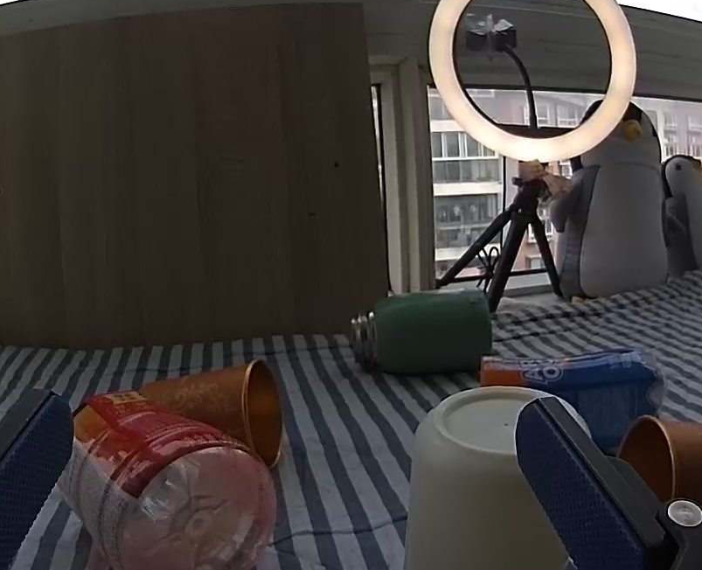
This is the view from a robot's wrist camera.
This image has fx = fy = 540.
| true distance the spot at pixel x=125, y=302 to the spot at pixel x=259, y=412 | 29.9 centimetres |
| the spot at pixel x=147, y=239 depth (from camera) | 57.8 centimetres |
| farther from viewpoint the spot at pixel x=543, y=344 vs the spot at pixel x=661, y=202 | the spot at pixel x=661, y=202 |
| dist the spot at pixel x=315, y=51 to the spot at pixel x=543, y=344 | 42.0 centimetres |
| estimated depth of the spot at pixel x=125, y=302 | 58.0 centimetres |
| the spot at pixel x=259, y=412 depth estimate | 36.2 centimetres |
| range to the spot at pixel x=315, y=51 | 59.5 centimetres |
